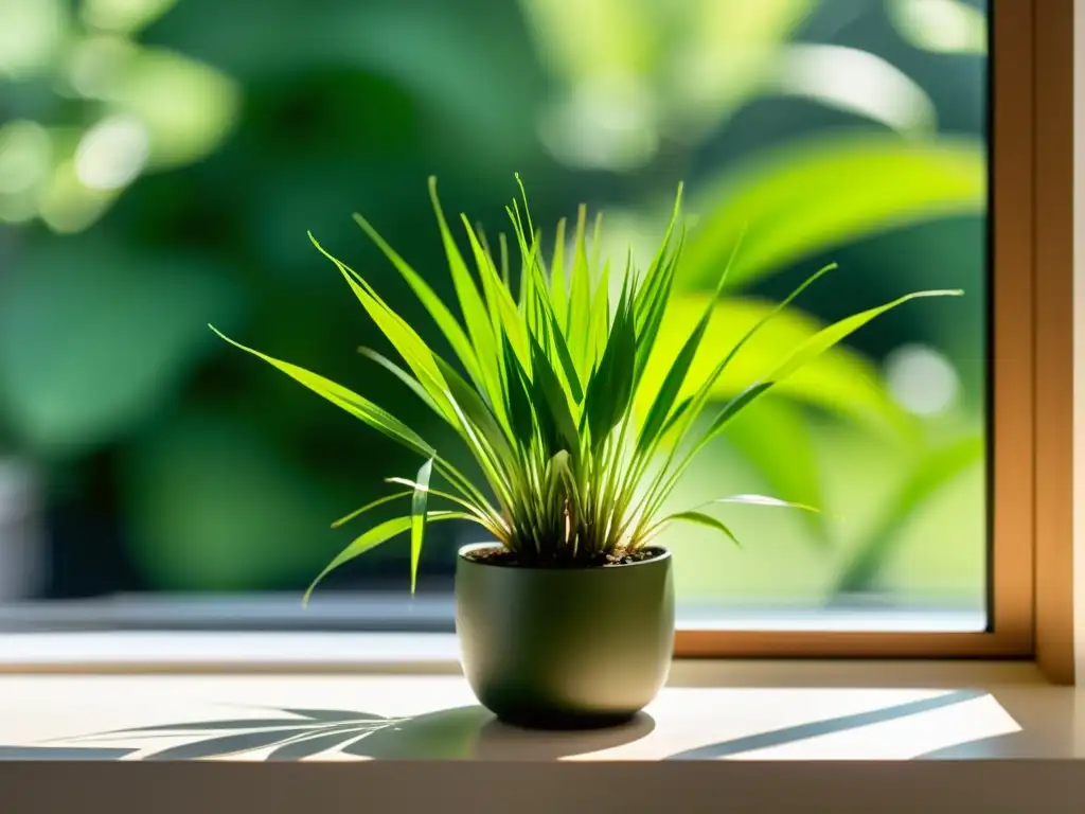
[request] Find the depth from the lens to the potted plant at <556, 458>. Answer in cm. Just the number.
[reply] 85.6
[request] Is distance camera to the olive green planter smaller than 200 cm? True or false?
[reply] true
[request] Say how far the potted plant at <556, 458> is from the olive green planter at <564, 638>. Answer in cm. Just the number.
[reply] 8.8
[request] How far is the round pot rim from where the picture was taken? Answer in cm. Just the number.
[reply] 85.5
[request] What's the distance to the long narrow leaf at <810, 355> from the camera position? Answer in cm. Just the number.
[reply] 89.7
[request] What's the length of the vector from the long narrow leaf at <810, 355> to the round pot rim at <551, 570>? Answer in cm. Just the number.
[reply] 17.5
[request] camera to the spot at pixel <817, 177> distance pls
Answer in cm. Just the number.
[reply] 101.6
